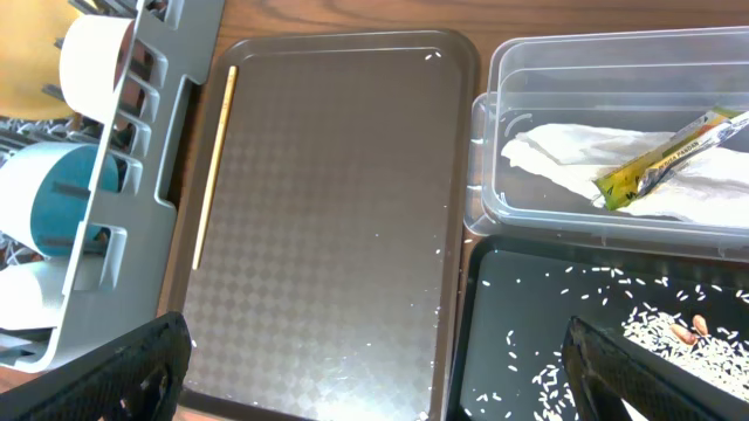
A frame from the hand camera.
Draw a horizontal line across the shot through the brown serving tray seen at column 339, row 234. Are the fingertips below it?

Yes.

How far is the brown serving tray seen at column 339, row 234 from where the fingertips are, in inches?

About 11.4 in.

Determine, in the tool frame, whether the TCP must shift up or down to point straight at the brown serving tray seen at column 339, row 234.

Down.

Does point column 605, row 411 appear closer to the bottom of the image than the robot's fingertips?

Yes.

